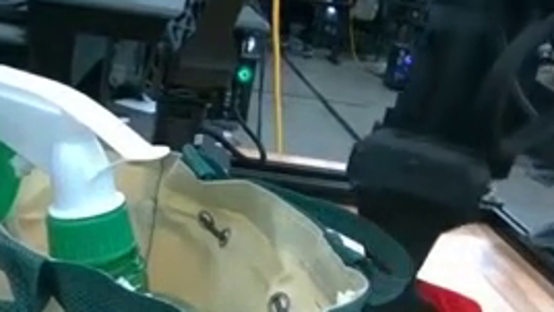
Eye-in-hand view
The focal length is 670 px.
Q1. What's the spatial distance between the spot at 193,87 and the spray bottle at 56,172?
A1. 510 millimeters

Q2. Along the viewing direction, how far away is the spray bottle at 56,172?
A2. 220 millimeters

Q3. Find the distance between the spot at 497,94 and the spot at 67,292.
A3. 230 millimeters

Q4. From this vantage point, how far off is the spot at 122,244?
A4. 230 millimeters

Q5. Let me know the depth of the spot at 344,290.
A5. 248 millimeters

